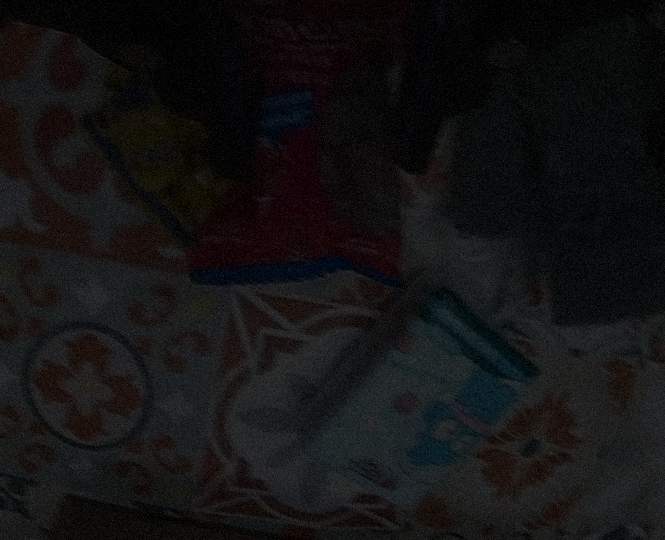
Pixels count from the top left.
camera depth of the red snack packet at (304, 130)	106 millimetres
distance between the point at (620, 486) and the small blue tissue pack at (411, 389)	164 millimetres
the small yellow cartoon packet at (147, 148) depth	137 millimetres
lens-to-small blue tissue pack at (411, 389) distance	171 millimetres
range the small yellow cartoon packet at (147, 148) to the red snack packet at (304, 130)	52 millimetres
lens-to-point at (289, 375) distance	195 millimetres
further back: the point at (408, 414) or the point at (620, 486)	The point at (620, 486)
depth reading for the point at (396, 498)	185 millimetres
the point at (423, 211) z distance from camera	184 millimetres
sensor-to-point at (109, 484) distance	197 millimetres
